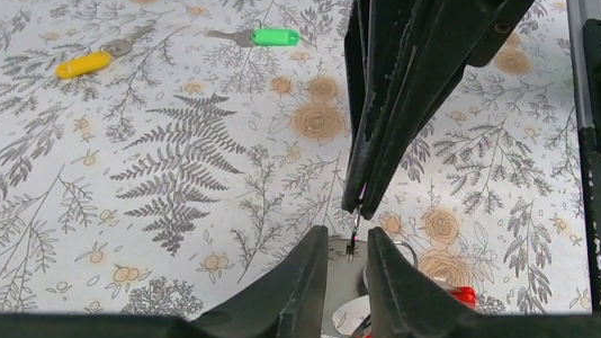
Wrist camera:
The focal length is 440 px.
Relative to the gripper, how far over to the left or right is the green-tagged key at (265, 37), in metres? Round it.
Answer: Left: 0.09 m
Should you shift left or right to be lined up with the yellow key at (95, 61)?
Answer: Left
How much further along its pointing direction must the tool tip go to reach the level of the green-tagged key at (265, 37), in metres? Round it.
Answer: 0.31 m
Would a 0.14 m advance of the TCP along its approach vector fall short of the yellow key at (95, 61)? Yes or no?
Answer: Yes
